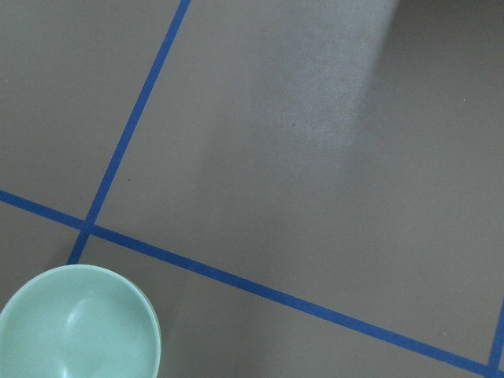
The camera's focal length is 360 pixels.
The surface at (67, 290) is 1.2 inches above the tabletop.
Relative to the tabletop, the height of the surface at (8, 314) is 2.2 inches.
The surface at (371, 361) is 0.0 inches above the tabletop.
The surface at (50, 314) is 0.9 inches above the tabletop.
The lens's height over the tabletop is 13.9 inches.
